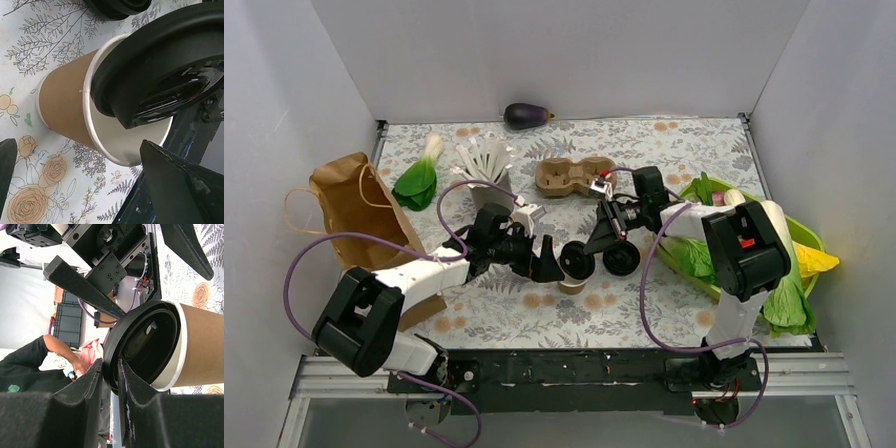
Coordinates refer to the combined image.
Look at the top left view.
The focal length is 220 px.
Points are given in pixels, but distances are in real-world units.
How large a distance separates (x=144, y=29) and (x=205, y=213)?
74 mm

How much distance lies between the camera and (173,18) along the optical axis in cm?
9.5

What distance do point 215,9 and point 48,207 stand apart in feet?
0.66

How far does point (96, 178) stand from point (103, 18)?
17.5 centimetres

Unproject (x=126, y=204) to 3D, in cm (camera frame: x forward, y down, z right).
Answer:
(29.3, 12.2, 1.9)

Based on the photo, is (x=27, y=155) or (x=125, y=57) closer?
(x=125, y=57)

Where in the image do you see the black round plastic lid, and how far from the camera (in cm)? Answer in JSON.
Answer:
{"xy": [169, 61], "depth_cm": 9.7}

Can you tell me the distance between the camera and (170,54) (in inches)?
3.84

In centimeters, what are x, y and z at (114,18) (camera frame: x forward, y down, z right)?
(23.2, -9.7, 0.2)

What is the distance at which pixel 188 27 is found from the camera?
0.315ft

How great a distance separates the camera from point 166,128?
0.17m

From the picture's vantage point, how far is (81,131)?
0.13m

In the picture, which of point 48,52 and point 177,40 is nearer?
point 177,40

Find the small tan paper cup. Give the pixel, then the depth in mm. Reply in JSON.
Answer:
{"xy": [65, 108], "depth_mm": 140}

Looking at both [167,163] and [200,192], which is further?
[167,163]

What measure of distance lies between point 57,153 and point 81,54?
0.343 feet

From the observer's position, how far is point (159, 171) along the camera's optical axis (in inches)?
4.77

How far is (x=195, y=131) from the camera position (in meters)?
0.41

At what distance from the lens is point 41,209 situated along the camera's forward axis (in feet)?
0.66
